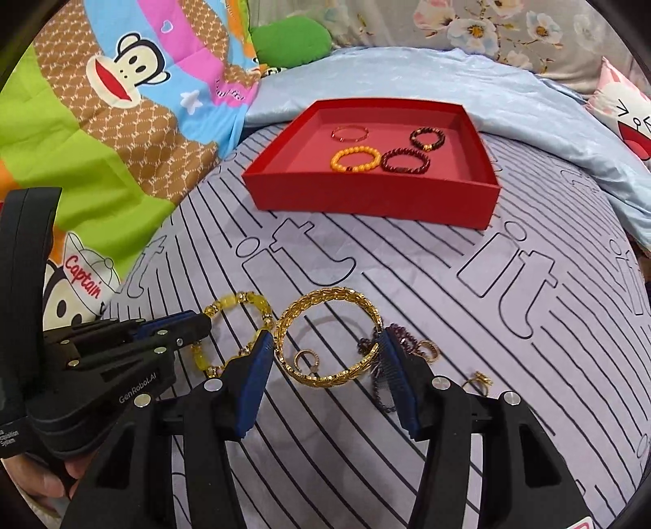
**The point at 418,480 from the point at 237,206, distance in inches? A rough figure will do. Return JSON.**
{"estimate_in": 13}

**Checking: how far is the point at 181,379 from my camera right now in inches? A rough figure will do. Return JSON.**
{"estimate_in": 7}

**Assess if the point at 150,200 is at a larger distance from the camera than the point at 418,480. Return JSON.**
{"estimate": true}

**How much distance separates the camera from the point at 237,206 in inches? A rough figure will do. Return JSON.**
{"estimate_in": 11}

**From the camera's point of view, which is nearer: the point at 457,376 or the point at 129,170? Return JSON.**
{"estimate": "point at 457,376"}

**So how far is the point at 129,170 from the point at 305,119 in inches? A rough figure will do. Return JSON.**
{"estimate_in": 12}

